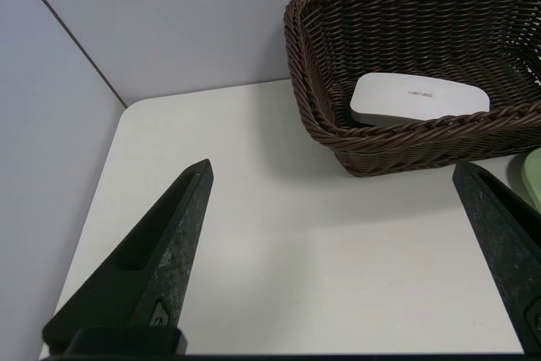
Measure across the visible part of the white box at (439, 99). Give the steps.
Physical span ≈ 13.2 cm
Endpoints: (351, 99), (489, 99)
Span in the image = 489 - 351 = 138 px
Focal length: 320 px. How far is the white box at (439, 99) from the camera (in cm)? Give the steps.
Depth = focal length × physical span / span in the image = 320 × 13.2 / 138 = 30.6 cm
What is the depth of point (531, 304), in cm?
7.9
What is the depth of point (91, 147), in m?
0.36
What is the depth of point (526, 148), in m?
0.30
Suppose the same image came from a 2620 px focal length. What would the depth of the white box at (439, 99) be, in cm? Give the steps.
Depth = focal length × physical span / span in the image = 2620 × 13.2 / 138 = 250.6 cm
